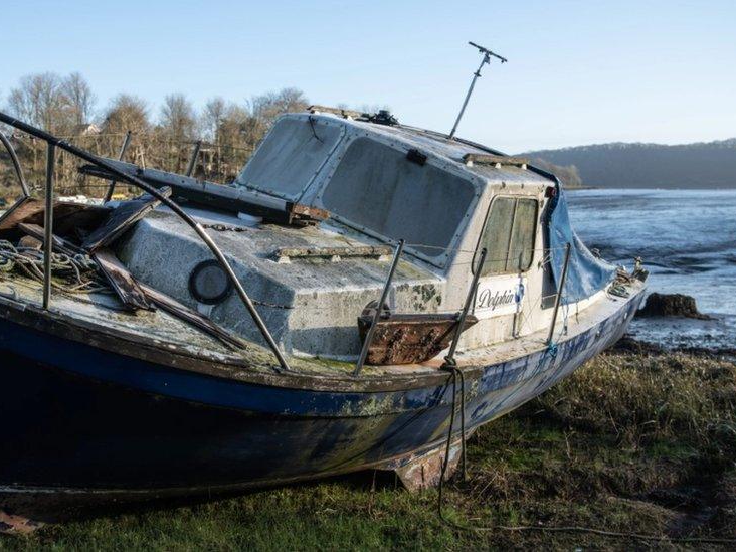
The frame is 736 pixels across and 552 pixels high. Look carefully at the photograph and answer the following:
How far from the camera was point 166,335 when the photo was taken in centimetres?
448

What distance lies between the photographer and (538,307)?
769 cm

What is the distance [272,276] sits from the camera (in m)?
5.14

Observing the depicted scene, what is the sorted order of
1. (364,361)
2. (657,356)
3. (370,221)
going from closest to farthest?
(364,361), (370,221), (657,356)

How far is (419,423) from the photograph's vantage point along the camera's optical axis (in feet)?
19.4

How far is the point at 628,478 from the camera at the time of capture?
688 cm

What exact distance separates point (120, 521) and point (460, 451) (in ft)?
9.85

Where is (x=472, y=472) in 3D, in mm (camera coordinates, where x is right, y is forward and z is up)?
(898, 6886, -1699)

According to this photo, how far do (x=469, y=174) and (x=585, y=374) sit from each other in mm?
4003

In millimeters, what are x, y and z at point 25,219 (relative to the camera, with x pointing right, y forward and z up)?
(-2414, 5431, 398)

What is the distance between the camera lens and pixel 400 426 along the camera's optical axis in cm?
571

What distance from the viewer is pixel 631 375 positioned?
9.24 metres

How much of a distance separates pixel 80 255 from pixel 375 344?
203cm

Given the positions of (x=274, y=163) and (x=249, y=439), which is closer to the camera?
(x=249, y=439)

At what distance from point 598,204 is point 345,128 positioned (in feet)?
211

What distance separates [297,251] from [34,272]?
1.75 m

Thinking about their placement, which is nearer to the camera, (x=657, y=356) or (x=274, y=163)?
(x=274, y=163)

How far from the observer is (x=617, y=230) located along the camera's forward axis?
3979 centimetres

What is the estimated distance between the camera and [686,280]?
24.7 meters

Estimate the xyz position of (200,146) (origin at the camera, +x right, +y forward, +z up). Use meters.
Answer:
(-1.78, 8.30, 1.38)

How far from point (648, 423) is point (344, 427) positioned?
13.5ft

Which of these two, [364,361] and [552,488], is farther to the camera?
[552,488]

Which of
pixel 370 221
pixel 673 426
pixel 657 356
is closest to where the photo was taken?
pixel 370 221
